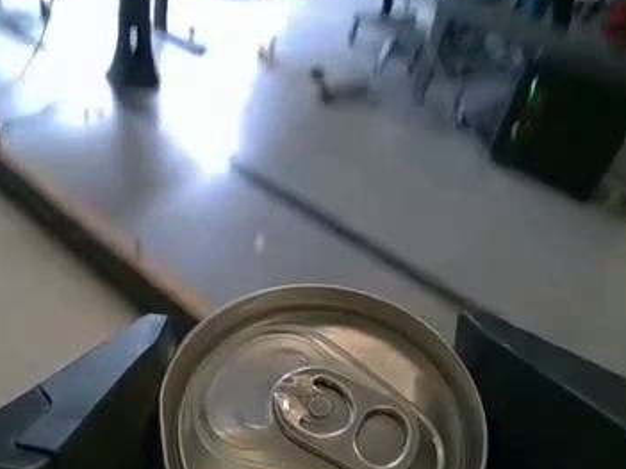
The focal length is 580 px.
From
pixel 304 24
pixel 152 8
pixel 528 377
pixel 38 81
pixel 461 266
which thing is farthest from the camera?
pixel 304 24

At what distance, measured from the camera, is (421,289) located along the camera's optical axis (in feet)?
6.394

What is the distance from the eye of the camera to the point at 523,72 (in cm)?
257.2

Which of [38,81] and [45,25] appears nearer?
[38,81]

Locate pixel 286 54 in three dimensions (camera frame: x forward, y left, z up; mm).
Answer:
(3407, 167, 1051)

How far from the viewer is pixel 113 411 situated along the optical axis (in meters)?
0.074

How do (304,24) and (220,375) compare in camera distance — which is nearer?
(220,375)

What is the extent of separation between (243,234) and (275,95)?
118.4 centimetres

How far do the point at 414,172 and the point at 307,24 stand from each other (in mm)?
1820

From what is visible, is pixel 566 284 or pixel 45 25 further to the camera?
pixel 45 25

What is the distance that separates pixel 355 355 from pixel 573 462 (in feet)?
0.121

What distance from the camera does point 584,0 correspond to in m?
2.718

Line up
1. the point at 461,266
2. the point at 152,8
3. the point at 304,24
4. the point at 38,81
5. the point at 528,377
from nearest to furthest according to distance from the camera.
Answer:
the point at 528,377 → the point at 461,266 → the point at 38,81 → the point at 152,8 → the point at 304,24

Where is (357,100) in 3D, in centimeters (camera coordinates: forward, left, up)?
(309.0, -22.2, 70.0)

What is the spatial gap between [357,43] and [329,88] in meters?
0.809

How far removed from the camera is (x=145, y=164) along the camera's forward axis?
2208 mm

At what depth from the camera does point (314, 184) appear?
2.334m

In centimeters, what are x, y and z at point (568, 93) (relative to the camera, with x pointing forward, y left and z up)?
(249.6, -104.1, 58.1)

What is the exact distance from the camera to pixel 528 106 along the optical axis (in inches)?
102.17

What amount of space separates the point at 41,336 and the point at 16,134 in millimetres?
2115

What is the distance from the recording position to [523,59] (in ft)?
9.416

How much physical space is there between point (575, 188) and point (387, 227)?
996 mm

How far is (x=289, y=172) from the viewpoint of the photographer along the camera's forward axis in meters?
2.372
